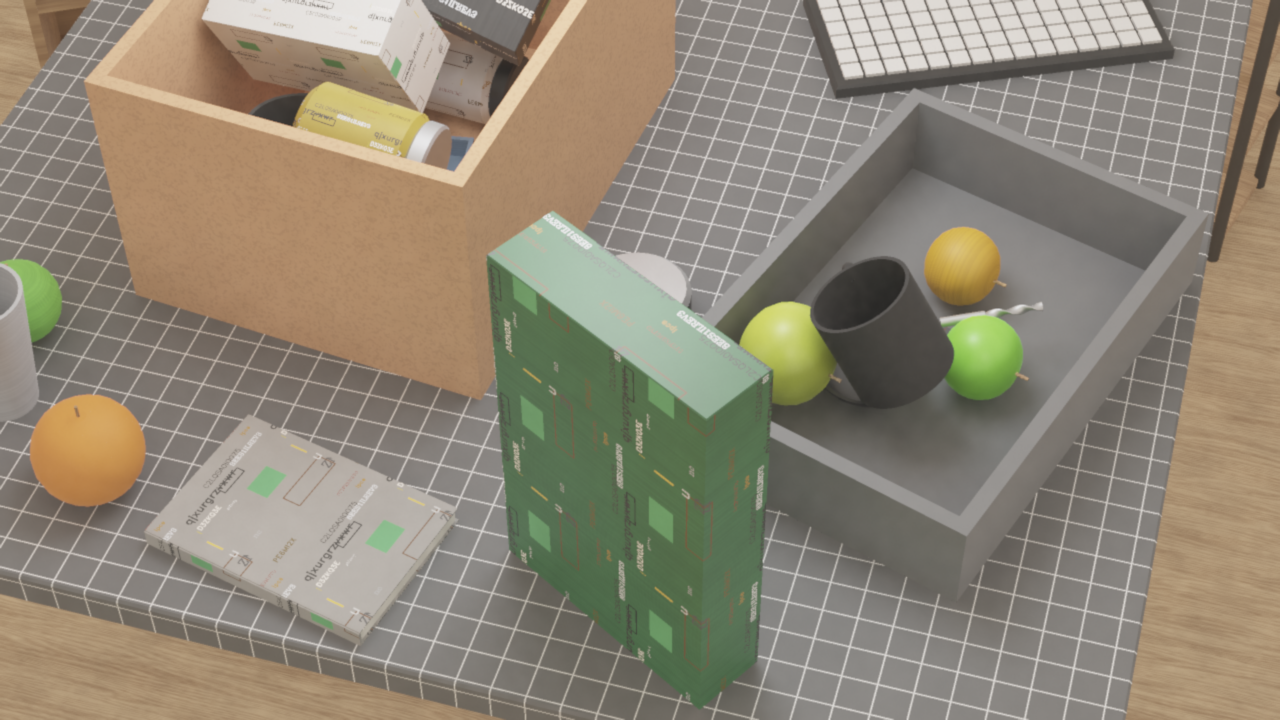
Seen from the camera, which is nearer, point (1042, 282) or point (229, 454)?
point (229, 454)

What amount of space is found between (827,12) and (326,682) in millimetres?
1014

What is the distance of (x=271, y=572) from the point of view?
1.589 m

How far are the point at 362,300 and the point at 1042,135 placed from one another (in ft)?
1.997

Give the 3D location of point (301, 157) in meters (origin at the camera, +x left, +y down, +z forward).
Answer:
(0.238, -0.142, 1.597)

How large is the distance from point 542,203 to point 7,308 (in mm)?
405

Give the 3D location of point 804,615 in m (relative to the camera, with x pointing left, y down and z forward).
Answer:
(-0.114, 0.178, 1.578)

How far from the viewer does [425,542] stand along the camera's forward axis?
5.268 feet

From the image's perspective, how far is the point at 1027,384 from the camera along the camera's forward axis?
1719mm

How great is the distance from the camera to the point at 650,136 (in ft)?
6.283

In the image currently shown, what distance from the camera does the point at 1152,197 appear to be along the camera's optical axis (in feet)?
5.749

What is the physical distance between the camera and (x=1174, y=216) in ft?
5.727

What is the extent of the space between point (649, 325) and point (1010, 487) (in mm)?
351

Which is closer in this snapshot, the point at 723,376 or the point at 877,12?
the point at 723,376

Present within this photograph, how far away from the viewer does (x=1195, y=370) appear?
2869 millimetres

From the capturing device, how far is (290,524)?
1617mm

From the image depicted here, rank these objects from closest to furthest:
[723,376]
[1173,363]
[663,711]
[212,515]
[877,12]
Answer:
[723,376] < [663,711] < [212,515] < [1173,363] < [877,12]
